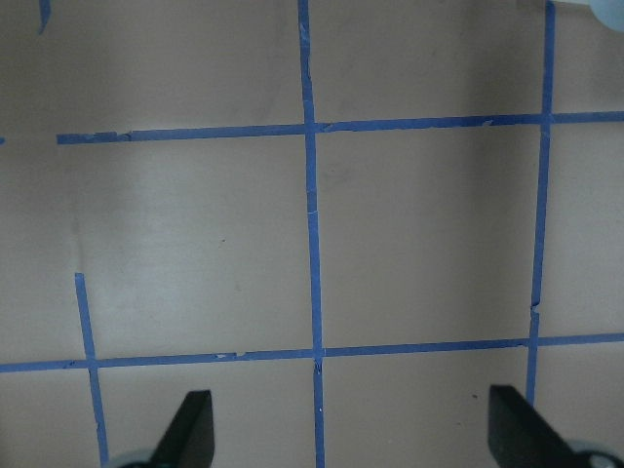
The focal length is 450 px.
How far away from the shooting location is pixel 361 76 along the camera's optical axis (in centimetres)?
44.2

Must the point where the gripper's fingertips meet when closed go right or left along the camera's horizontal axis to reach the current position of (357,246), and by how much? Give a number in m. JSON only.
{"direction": "right", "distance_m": 0.034}

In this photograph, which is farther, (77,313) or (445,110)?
(77,313)

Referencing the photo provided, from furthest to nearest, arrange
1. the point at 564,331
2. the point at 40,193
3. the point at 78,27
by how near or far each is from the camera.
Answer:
the point at 564,331, the point at 40,193, the point at 78,27

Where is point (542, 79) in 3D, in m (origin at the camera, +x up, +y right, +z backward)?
(0.153, 0.226, -0.447)

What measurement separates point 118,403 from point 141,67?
0.360 m

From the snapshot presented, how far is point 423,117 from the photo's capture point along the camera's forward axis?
1.482 feet

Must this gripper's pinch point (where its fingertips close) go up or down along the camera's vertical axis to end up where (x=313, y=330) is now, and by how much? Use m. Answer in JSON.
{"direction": "down", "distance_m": 0.047}

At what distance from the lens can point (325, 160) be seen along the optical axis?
458mm

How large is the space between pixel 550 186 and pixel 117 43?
0.454m

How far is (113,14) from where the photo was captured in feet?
1.400

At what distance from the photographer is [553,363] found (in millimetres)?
509

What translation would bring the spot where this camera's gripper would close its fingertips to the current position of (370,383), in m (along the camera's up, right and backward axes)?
(-0.110, 0.051, -0.348)

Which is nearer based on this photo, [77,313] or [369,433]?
[77,313]

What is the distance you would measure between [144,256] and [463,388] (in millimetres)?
379

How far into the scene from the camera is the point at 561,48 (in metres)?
0.441

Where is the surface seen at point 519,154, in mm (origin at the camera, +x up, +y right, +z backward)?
(81, 209, -462)

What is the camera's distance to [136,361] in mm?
496

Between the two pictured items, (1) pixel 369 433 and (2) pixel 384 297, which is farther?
(1) pixel 369 433

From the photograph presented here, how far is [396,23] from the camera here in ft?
1.421

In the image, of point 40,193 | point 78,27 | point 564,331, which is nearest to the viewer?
point 78,27

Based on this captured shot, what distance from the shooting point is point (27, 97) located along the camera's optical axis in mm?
440

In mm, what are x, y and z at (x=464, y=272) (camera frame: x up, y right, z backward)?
(-41, 161, -486)

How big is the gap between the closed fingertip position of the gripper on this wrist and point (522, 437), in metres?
0.059

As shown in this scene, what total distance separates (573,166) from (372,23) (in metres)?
0.250

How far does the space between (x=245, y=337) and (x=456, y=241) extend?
0.249m

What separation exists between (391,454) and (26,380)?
1.375 feet
